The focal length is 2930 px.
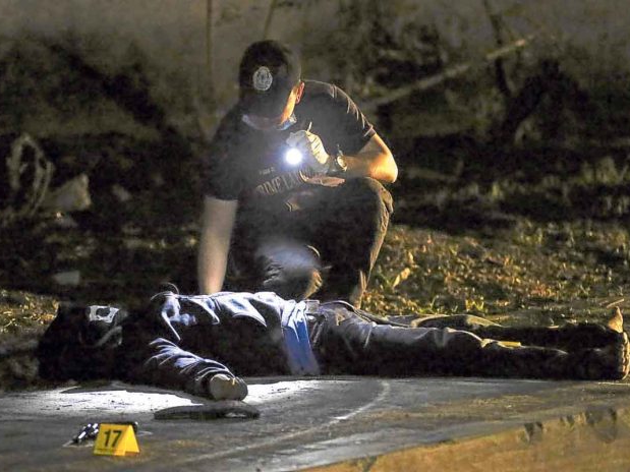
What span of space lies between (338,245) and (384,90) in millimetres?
8741

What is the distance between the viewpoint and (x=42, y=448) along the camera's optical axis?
756cm

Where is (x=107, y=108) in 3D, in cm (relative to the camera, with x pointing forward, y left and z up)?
(1940, 138, 85)

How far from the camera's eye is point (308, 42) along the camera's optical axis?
18.9 metres

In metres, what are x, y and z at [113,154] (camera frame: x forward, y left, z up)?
(18.66, 1.29, 0.52)

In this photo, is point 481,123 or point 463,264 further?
point 481,123

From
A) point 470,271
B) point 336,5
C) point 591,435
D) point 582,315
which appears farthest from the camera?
point 336,5

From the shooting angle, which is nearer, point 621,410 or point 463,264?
point 621,410

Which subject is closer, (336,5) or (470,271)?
(470,271)

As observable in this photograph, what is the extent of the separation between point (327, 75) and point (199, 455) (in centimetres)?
1217

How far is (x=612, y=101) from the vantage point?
22.6 metres

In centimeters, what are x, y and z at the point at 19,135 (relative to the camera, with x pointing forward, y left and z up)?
(1716, 173, 59)

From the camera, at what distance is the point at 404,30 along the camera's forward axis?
66.1 feet

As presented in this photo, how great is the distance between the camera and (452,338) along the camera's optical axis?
369 inches

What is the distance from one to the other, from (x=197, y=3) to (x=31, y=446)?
10845 millimetres

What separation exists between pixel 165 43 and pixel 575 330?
10.1 metres

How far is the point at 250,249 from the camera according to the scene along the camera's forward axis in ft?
37.7

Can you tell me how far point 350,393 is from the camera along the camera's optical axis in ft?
29.6

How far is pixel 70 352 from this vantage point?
31.3 ft

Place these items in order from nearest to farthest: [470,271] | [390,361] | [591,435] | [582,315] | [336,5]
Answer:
[591,435] → [390,361] → [582,315] → [470,271] → [336,5]

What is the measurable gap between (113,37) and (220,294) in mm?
9701

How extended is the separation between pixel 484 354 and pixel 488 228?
318 inches

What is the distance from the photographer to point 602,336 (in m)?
9.38
